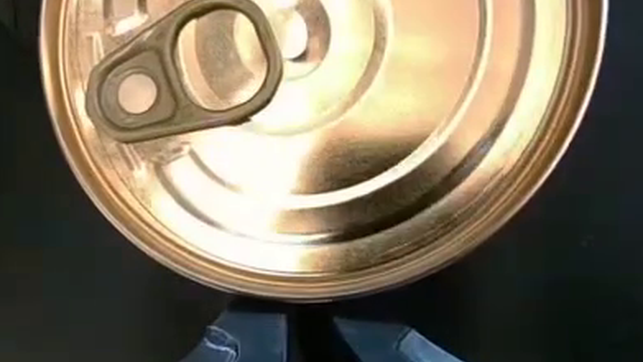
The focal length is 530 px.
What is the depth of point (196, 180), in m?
0.096
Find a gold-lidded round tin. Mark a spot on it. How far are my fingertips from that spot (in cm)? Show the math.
Where the fingertips would meet: at (303, 293), depth ≈ 10.9 cm
Gold-lidded round tin: at (430, 2), depth ≈ 9.3 cm
Forward = object depth - fingertip depth = 9.3 - 10.9 = -1.6 cm
Right of the fingertips ≈ 2.1 cm
Down from the fingertips ≈ -5.4 cm
Distance = sqrt(forward^2 + right^2 + down^2) = sqrt((-1.6)^2 + 2.1^2 + (-5.4)^2) = 6.0 cm
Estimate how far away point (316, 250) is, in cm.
9.2
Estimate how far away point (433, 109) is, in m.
0.093
